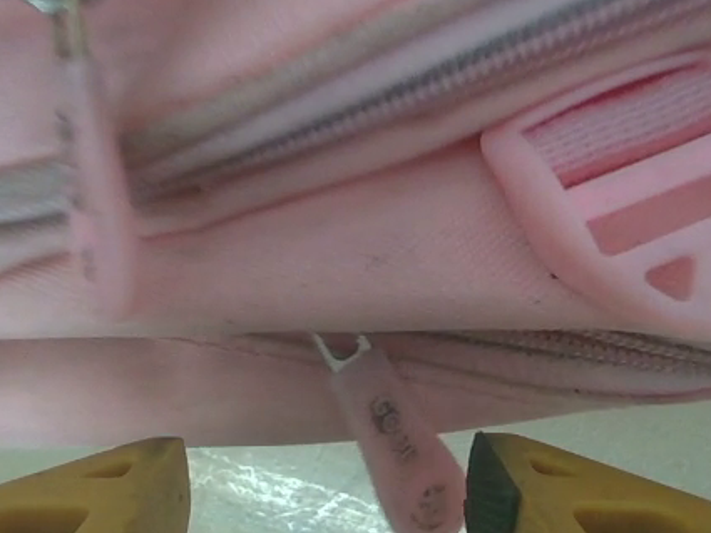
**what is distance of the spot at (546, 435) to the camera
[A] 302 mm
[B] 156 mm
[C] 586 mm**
B

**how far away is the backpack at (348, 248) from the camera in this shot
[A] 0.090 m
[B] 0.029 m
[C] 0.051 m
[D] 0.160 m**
A

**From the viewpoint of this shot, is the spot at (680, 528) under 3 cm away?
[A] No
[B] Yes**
A

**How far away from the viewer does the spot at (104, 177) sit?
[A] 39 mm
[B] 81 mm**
B

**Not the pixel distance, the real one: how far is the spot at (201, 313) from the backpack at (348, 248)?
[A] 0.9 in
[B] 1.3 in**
A

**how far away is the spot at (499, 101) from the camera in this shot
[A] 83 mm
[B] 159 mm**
A

